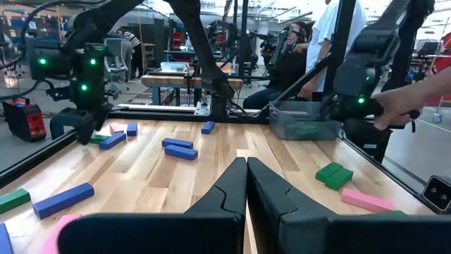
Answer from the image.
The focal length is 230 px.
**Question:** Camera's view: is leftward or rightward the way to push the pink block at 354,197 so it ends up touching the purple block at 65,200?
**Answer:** Leftward

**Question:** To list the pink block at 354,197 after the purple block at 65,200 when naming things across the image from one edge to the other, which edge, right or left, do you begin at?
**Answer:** Left

